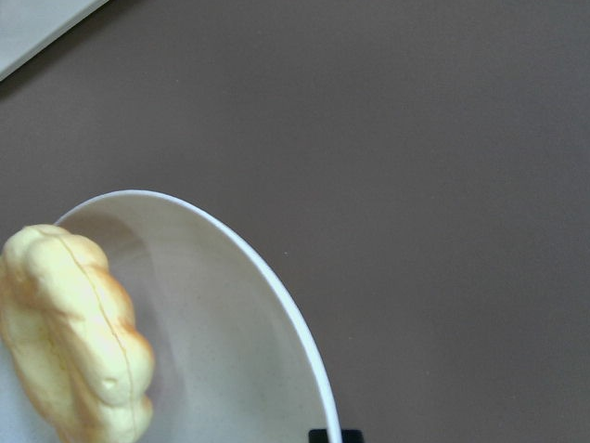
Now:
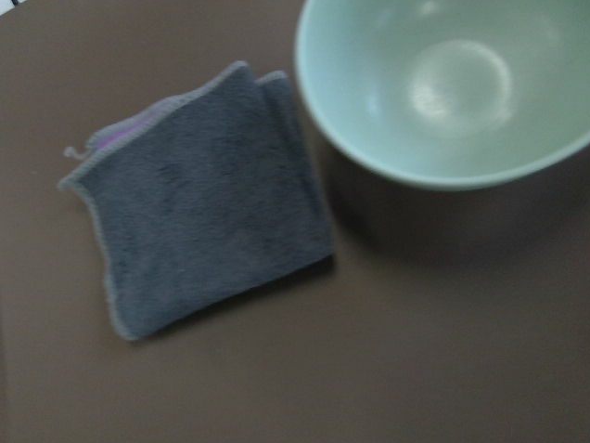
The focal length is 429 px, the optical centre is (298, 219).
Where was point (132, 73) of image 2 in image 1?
out of view
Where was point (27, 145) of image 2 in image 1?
out of view
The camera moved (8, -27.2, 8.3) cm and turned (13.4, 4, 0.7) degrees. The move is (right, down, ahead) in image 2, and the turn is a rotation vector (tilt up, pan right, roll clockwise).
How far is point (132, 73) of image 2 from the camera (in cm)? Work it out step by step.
Match in image 1: out of view, so can't triangulate
Depth ≈ 28.4 cm
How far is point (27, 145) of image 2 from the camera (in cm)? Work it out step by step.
Match in image 1: out of view, so can't triangulate
Depth ≈ 29.9 cm
